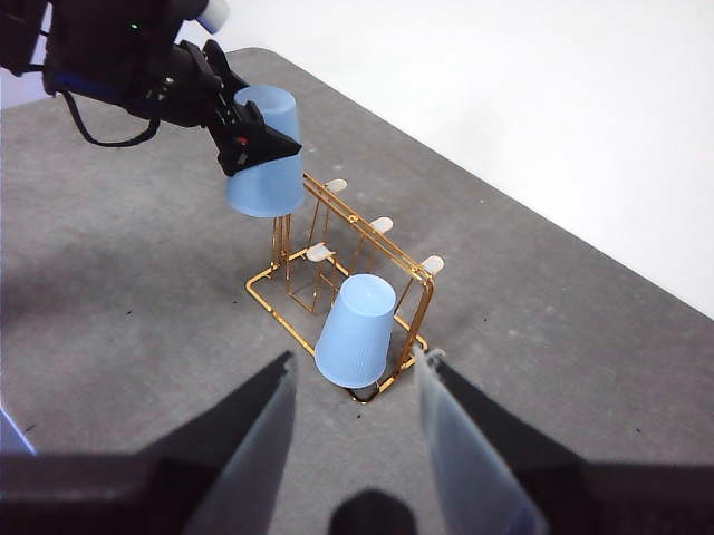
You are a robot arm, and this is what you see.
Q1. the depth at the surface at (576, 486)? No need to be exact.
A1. Approximately 6 cm.

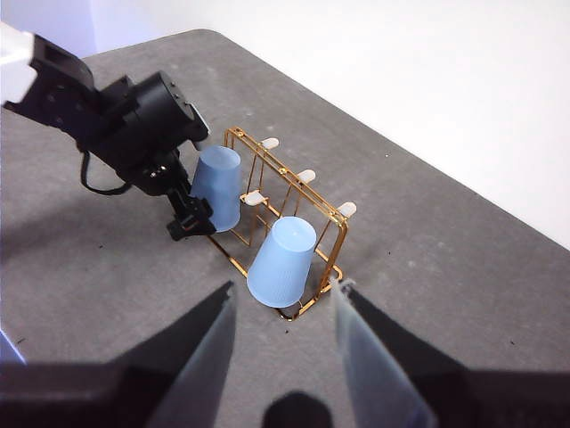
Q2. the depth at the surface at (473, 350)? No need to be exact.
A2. Approximately 59 cm.

